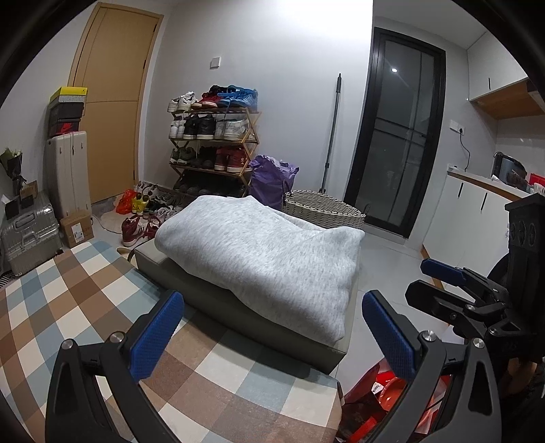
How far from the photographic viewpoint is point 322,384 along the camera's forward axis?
0.584 ft

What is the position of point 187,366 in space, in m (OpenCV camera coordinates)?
(-0.093, 0.145, 0.180)

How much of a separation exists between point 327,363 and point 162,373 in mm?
183

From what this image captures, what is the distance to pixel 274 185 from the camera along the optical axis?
97.3 centimetres

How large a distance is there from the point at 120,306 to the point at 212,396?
0.622 ft

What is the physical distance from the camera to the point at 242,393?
16.1 centimetres

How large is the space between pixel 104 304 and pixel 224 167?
943 millimetres

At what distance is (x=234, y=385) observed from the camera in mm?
170

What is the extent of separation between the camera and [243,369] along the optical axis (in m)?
0.191

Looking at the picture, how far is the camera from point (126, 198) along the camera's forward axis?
4.310 ft

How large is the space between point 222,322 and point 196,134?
3.541 feet

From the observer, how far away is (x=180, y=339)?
0.695ft

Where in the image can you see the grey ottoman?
(306, 344)

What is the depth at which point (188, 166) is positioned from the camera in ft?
3.787

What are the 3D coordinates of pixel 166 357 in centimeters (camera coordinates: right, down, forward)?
(-12.0, 14.1, 18.2)
